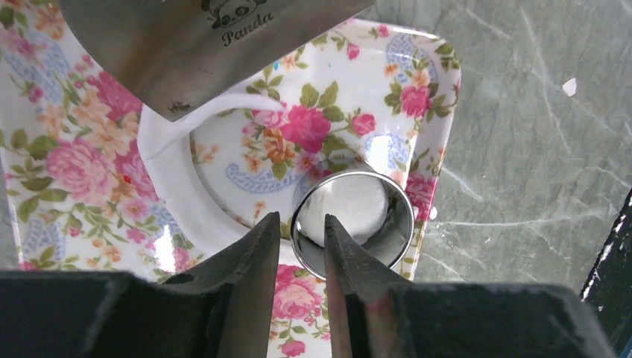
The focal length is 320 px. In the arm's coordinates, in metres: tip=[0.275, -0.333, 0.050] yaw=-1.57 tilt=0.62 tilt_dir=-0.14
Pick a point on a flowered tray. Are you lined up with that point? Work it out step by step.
Flowered tray: at (95, 223)
Where the gripper would land if lowered vertically: (300, 208)
Gap right in the image ≈ -0.112 m
Gap up in the image ≈ -0.014 m
Image right, in the arm's axes = (cos(yaw), sin(yaw)) = (cos(-1.57), sin(-1.57)) = (0.001, -1.000)
Image up, in the arm's axes = (-sin(yaw), cos(yaw)) = (1.000, 0.001)
Move = gap right × image right + gap up × image up = -0.112 × (0.001, -1.000) + (-0.014) × (1.000, 0.001) = (-0.014, 0.112) m
New position = tip + move = (0.275, -0.333) + (-0.014, 0.112) = (0.261, -0.221) m
Length of the move = √((-0.014)² + 0.112²) = 0.113 m
Lined up (within 0.02 m)? 0.113 ≥ 0.02, so no
